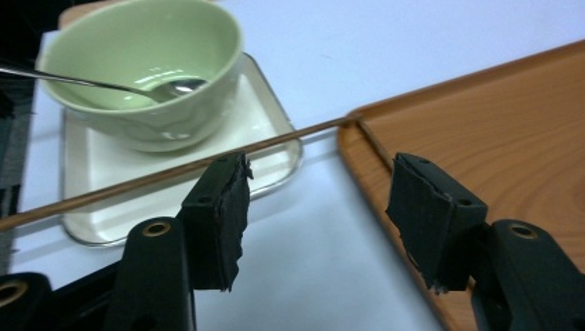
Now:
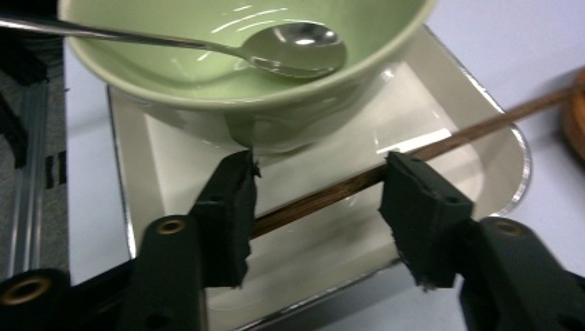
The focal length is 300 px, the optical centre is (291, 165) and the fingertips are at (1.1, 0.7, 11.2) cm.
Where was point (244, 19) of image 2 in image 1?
[155, 76]
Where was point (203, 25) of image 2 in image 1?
[129, 78]
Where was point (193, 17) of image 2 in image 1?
[123, 72]
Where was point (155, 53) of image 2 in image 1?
[97, 92]
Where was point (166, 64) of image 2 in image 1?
[104, 99]
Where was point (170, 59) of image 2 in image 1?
[106, 96]
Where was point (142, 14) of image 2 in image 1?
[91, 69]
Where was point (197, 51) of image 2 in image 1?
[123, 92]
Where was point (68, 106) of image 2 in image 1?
[34, 124]
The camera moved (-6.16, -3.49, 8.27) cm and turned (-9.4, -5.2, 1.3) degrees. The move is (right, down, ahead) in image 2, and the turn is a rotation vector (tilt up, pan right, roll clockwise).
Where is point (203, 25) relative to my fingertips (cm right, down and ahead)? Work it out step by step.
In image 1: (129, 78)
Lens distortion: small
Corrected for the turn = (129, 78) rotated by (9.4, 5.2, -1.3) degrees = (152, 30)
Disparity in x = 152 - 203 = -51 px
Pixels from centre = 152 - 291 = -139 px
Depth = (focal length * move right - pixels from centre * move ahead) / disparity = (300 * (-6.16) - (-139) * 8.27) / (-51) = (-1848 - (-1149.53)) / (-51) = -698.47 / (-51) = 13.7 cm
Right of the camera = (x - centre x) * depth / focal length = (203 - 291) * 13.7 / 300 = -4.0 cm
Down from the camera = (y - centre y) * depth / focal length = (25 - 165) * 13.7 / 300 = -6.4 cm
From the fingertips = (right, down, depth) - fingertips = (-4.0, -6.4, 13.7) - (1.1, 0.7, 11.2) = (-5.1, -7.1, 2.5) cm
Would the fingertips close on that exact spot? no
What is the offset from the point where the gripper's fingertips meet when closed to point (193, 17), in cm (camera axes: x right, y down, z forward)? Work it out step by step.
In image 1: (123, 72)
Lens distortion: small
Corrected for the turn = (123, 72) rotated by (9.4, 5.2, -1.3) degrees = (145, 24)
Disparity in x = 145 - 193 = -48 px
Pixels from centre = 145 - 291 = -146 px
Depth = (focal length * move right - pixels from centre * move ahead) / disparity = (300 * (-6.16) - (-146) * 8.27) / (-48) = (-1848 - (-1207.42)) / (-48) = -640.58 / (-48) = 13.3 cm
Right of the camera = (x - centre x) * depth / focal length = (193 - 291) * 13.3 / 300 = -4.3 cm
Down from the camera = (y - centre y) * depth / focal length = (17 - 165) * 13.3 / 300 = -6.6 cm
From the fingertips = (right, down, depth) - fingertips = (-4.3, -6.6, 13.3) - (1.1, 0.7, 11.2) = (-5.4, -7.3, 2.1) cm
Would the fingertips close on that exact spot? no
